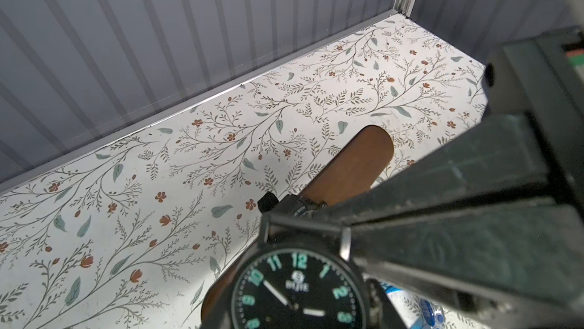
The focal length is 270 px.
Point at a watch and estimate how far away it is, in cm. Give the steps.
Pixel: (299, 314)
Opposite edges: (231, 315), (365, 306)
Size in the image = sqrt((365 - 231)^2 + (315 - 306)^2) = 134 px
Physical size: about 3.4 cm
Depth = focal length * physical size / size in the image = 270 * 3.4 / 134 = 6.9 cm
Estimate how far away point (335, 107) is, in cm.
53.9
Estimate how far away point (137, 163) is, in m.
0.459
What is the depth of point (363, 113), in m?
0.531
